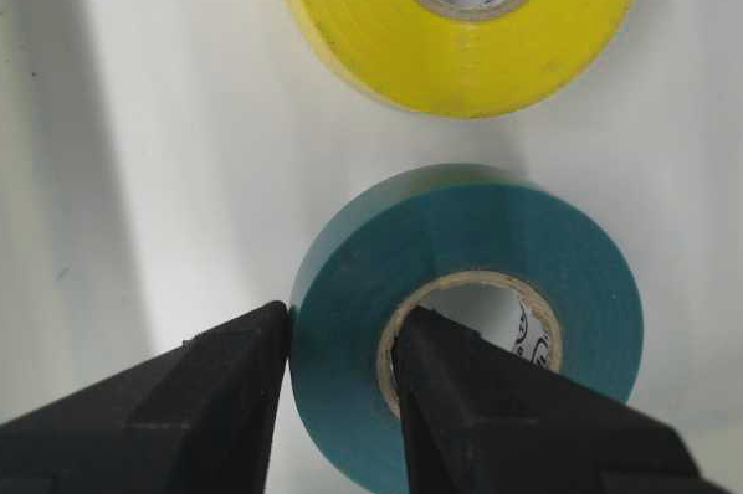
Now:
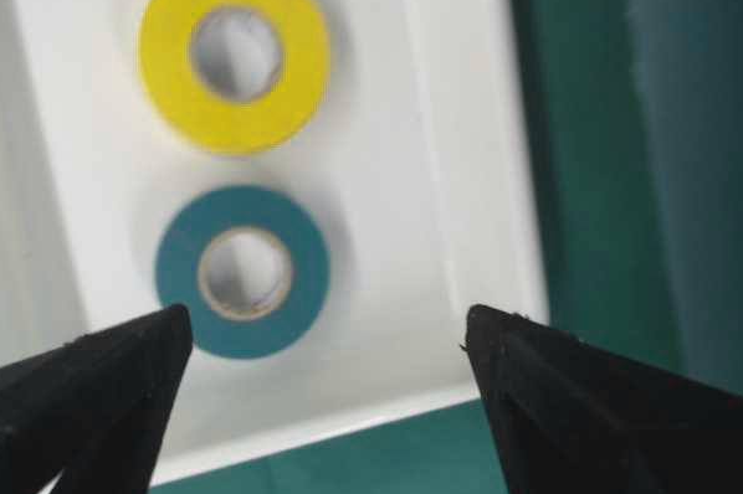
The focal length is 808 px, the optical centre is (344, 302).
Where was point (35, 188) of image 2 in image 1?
[87, 161]
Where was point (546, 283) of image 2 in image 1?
out of view
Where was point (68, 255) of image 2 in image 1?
[141, 279]
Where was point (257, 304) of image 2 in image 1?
hidden
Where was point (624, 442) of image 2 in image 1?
on the gripper
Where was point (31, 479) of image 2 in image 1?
on the gripper
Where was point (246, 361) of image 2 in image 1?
hidden
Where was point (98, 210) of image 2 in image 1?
[195, 204]
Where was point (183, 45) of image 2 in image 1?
out of view
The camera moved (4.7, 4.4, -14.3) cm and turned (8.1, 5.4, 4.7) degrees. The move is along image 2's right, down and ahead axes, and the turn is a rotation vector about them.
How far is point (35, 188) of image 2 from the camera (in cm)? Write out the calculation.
Match in image 1: (87, 161)
Lens distortion: small
Without the rotation = (87, 161) rotated by (-8.1, -5.4, -4.7) degrees = (-2, 299)
Parallax in y = 299 − 188 = 111 px
Pixels from centre = 299 − 302 = -3 px
Depth = (focal length × move down − pixels from centre × move ahead) / parallax = (808 × 4.4 − (-3) × (-14.3)) / 111 = (3555.2 − 42.9) / 111 = 3512.3 / 111 = 31.6 cm
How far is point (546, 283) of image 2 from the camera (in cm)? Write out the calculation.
Match in image 1: out of view, so can't triangulate
Estimated depth ≈ 38.3 cm
